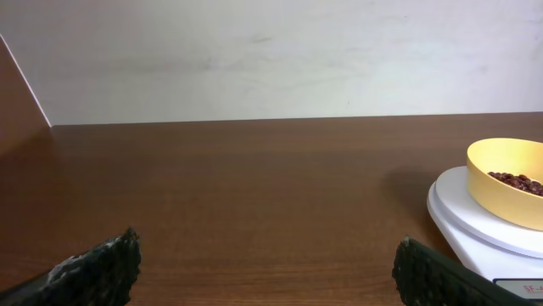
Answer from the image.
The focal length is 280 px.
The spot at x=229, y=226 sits 34.1 cm from the camera.
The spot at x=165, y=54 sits 56.8 cm from the camera.
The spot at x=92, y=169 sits 47.3 cm from the camera.
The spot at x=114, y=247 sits 8.2 cm from the camera.
